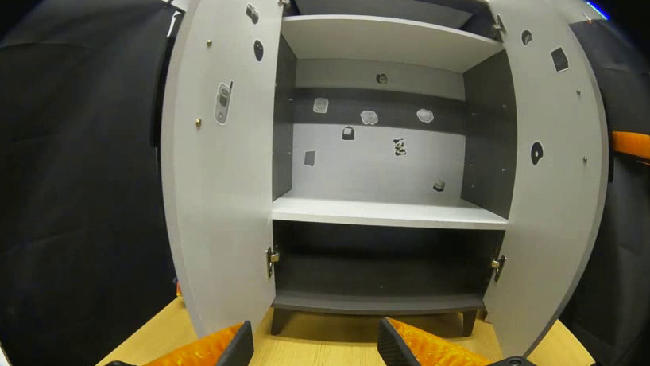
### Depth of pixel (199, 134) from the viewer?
Somewhere near 0.208 m.

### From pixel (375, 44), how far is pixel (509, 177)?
It's about 0.470 m.

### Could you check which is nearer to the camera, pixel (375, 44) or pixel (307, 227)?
That's pixel (375, 44).

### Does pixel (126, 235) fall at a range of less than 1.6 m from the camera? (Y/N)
Y

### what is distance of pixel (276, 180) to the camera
Close to 0.546 m.

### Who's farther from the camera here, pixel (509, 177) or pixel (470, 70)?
Probably pixel (470, 70).

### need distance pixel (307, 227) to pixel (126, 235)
About 0.706 m, straight-line.

